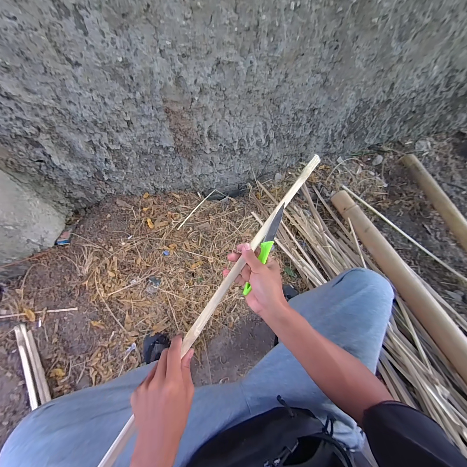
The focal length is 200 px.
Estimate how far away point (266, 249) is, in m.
0.377
